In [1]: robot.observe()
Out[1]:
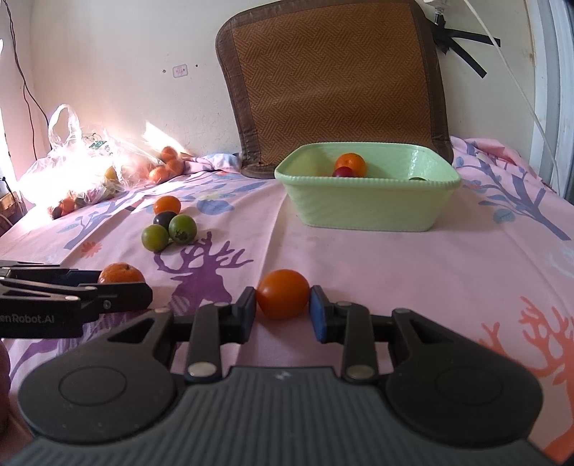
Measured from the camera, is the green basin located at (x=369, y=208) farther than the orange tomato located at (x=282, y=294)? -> yes
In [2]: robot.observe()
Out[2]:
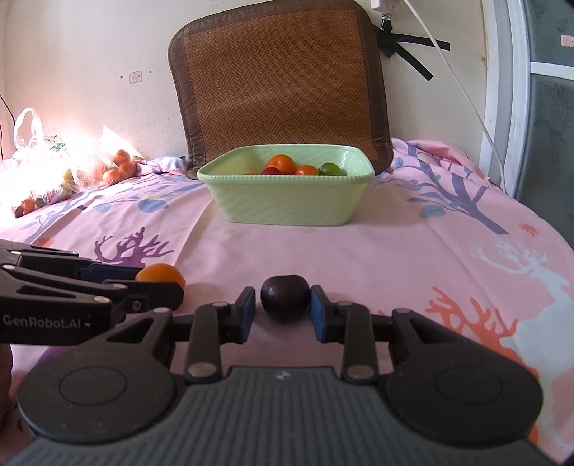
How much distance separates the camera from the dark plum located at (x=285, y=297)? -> 14.1 cm
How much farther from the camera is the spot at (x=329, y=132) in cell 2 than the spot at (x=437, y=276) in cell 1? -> 29.9 cm
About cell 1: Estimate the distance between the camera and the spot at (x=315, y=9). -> 33.7 cm
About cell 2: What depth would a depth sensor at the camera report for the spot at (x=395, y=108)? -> 44.9 cm
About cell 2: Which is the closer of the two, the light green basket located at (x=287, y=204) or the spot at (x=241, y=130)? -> the light green basket located at (x=287, y=204)
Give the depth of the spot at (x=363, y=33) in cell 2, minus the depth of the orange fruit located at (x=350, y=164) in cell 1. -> 4.9 cm
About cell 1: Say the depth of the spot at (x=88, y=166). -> 42.7 cm
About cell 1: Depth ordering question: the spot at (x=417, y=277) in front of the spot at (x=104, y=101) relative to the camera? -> yes
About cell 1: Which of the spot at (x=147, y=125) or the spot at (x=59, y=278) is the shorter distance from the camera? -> the spot at (x=59, y=278)
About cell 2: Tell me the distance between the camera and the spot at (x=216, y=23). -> 37.5 cm
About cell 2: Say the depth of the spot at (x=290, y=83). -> 42.6 cm
